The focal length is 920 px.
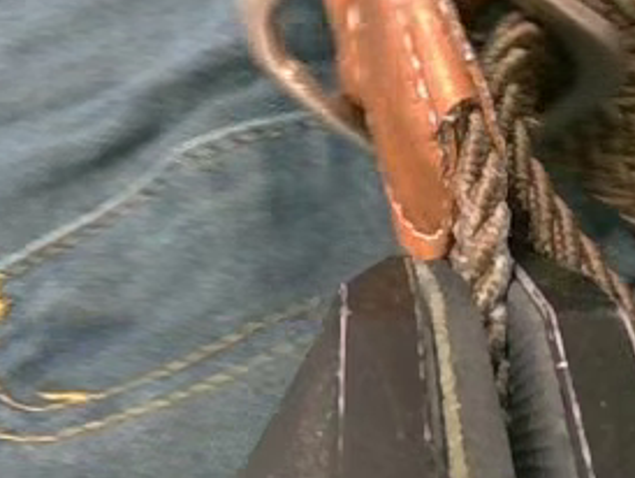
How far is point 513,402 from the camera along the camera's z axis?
0.239ft

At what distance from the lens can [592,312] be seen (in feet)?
0.24

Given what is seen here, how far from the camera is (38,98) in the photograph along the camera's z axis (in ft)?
0.62

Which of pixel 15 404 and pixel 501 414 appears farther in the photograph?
pixel 15 404

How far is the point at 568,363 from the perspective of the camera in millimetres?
68

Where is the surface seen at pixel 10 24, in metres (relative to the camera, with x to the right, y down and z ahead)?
(-0.065, -0.045, 0.201)

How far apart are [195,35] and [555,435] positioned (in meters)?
0.13

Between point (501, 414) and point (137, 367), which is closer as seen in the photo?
point (501, 414)

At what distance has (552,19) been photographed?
9.4 centimetres

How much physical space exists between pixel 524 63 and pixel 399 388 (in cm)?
4.3

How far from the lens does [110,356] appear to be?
0.509ft

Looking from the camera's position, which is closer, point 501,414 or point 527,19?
point 501,414

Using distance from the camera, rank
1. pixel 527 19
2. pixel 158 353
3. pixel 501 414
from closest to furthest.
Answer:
pixel 501 414 → pixel 527 19 → pixel 158 353

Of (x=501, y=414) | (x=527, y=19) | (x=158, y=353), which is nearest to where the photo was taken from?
(x=501, y=414)

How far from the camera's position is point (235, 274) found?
0.15 m

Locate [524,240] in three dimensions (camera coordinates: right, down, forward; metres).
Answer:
(0.020, 0.000, 0.087)

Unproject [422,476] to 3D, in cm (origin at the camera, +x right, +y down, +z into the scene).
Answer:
(0.7, 1.6, 6.1)

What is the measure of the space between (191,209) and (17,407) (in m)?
0.04

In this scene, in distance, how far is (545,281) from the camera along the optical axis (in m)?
0.08

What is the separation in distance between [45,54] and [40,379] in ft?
0.23

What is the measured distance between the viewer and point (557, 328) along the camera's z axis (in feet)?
0.23

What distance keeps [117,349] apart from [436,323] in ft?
0.30

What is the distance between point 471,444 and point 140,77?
13.0 cm
